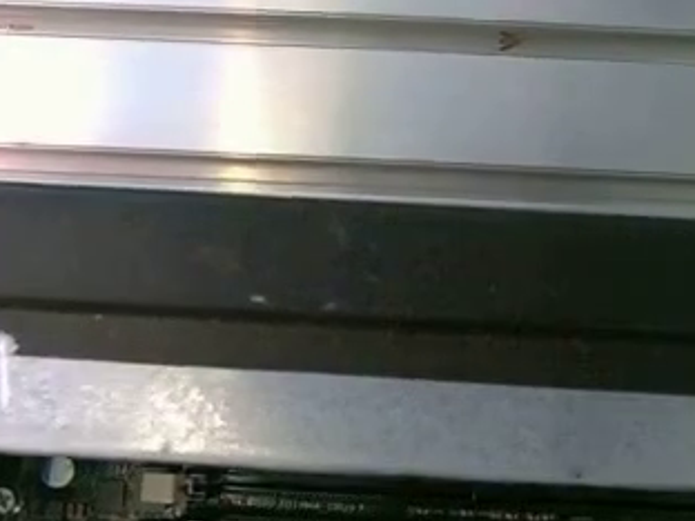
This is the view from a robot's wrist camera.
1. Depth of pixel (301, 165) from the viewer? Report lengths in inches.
9.5 inches, roughly.
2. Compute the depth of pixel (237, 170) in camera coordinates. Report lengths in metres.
I'd say 0.243 metres.
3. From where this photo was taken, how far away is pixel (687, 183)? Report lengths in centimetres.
Its depth is about 22.9 centimetres.
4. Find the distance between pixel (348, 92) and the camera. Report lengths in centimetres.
Depth: 24.2 centimetres.
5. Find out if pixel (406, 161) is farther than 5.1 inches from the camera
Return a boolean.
true
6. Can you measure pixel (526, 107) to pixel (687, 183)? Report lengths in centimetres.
Straight line: 4.8 centimetres.
